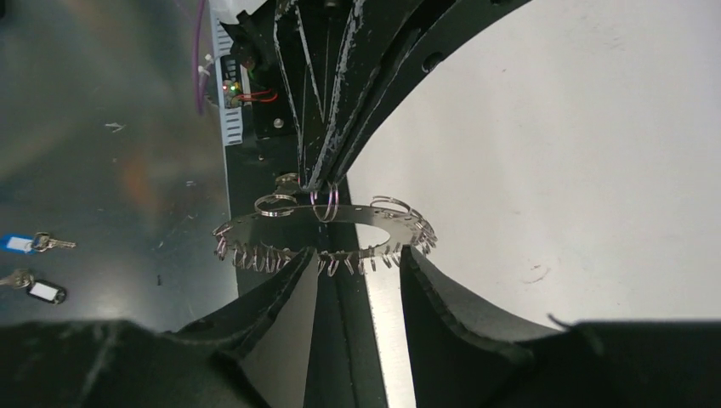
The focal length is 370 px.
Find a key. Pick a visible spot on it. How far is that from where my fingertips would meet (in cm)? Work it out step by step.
Where the fingertips would meet: at (358, 250), depth ≈ 14.9 cm
Key: at (43, 242), depth ≈ 47.7 cm
Ahead = object depth − fingertip depth = 47.7 − 14.9 = 32.8 cm
Right of the fingertips ≈ -41.6 cm
Down from the fingertips ≈ 2.9 cm
Distance = √(ahead² + right² + down²) = √(32.8² + (-41.6)² + 2.9²) = 53.1 cm
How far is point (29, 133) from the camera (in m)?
0.509
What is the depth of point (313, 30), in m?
0.151
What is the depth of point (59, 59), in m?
0.538
